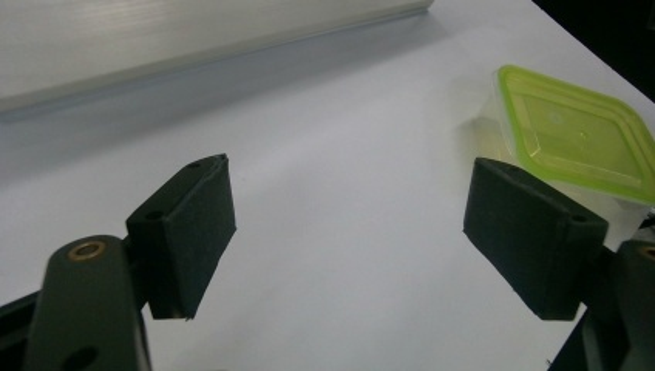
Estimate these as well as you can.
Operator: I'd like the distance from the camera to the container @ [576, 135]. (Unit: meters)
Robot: 0.263 meters.
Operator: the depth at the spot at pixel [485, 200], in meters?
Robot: The camera is 0.097 meters from the spot at pixel [485, 200].
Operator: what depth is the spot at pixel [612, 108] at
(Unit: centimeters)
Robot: Roughly 28.9 centimeters.
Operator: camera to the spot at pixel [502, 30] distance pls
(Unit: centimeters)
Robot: About 41.1 centimeters from the camera.
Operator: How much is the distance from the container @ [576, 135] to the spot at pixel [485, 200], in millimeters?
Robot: Somewhere around 229 millimeters.
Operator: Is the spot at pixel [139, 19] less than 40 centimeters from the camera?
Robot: Yes
